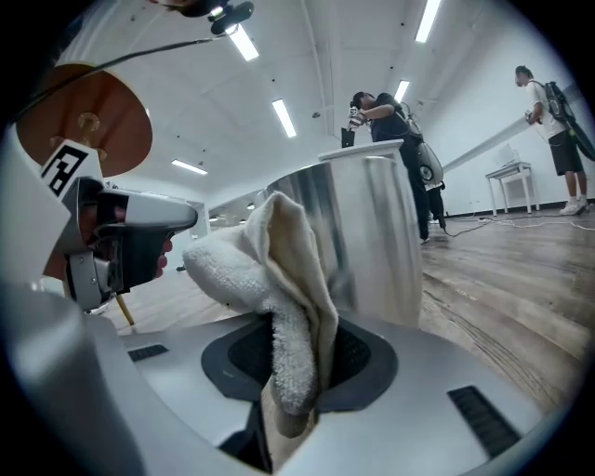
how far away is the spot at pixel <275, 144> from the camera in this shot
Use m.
It's roughly 4.301 metres from the lens.
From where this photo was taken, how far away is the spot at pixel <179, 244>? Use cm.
Around 382.2 centimetres.
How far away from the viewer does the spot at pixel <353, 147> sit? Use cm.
Looks like 80.1 centimetres.
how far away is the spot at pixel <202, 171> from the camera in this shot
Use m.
Around 3.716 metres.
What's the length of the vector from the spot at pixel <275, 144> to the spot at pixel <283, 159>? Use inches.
~24.4 inches
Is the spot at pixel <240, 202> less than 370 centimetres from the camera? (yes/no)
no
